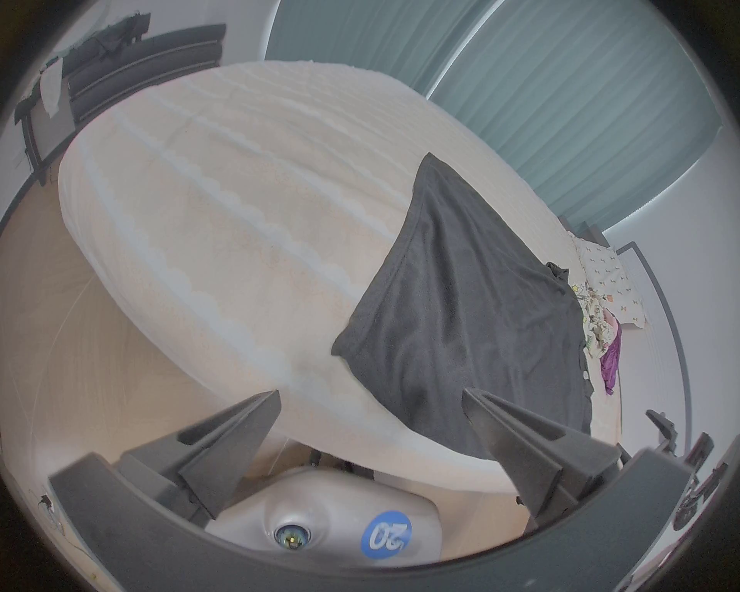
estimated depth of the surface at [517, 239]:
13.6 in
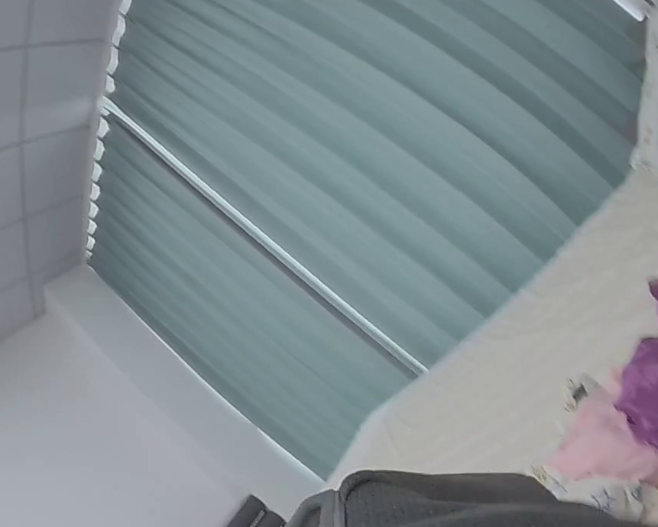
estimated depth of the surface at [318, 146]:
71.3 in
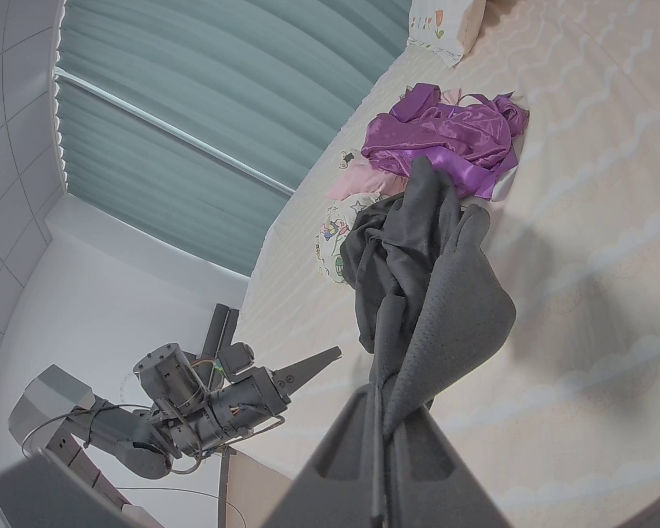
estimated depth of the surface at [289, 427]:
18.4 in
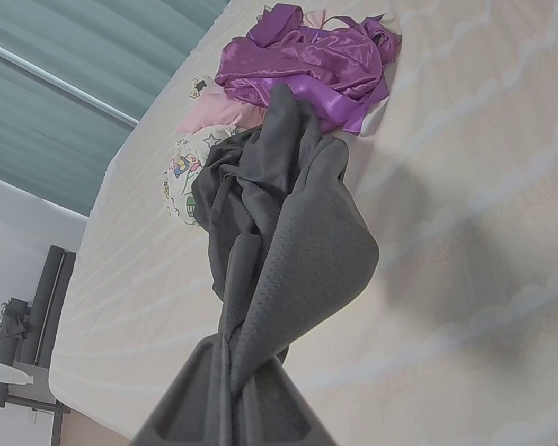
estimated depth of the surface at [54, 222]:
90.3 in
